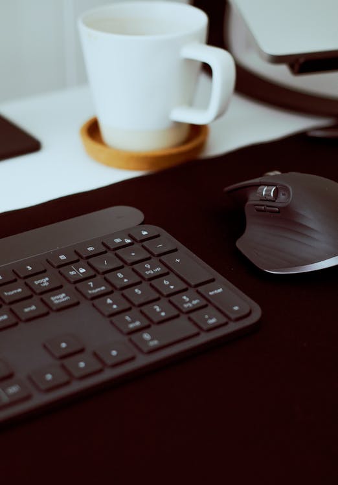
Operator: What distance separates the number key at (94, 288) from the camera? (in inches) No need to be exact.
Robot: ~21 inches
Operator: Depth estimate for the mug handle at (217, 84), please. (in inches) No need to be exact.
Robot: ~26 inches
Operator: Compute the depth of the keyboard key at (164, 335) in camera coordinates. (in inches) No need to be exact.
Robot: ~20 inches
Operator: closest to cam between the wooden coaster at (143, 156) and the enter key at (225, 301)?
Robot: the enter key
